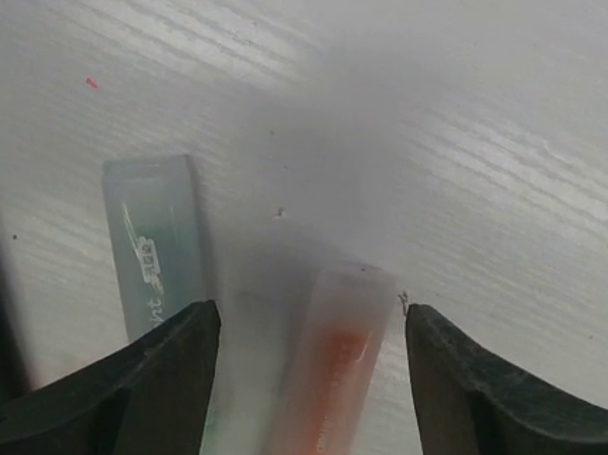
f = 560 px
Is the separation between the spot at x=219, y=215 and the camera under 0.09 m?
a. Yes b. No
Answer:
b
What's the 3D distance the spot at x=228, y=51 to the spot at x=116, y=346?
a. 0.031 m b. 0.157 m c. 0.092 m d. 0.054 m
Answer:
c
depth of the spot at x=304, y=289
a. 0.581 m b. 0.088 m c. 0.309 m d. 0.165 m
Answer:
d
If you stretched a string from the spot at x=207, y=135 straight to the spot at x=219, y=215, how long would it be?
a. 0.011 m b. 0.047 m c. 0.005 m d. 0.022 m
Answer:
d
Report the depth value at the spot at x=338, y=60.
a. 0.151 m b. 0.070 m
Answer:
a
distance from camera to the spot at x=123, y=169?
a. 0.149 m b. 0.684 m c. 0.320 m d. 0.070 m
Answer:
a
